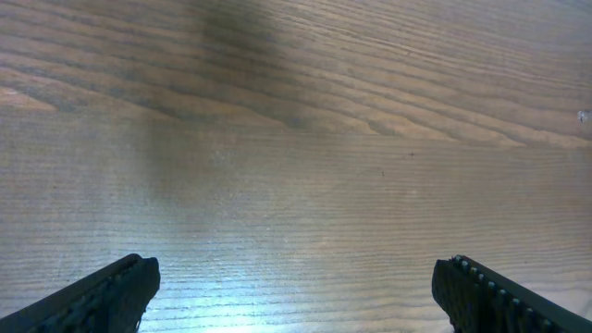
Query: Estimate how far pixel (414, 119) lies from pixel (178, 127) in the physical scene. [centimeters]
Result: 21.8 cm
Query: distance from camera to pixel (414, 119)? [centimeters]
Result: 29.6 cm
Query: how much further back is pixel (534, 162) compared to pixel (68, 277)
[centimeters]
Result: 15.1 cm
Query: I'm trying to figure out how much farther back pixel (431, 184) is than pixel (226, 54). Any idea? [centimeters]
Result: 5.6 cm
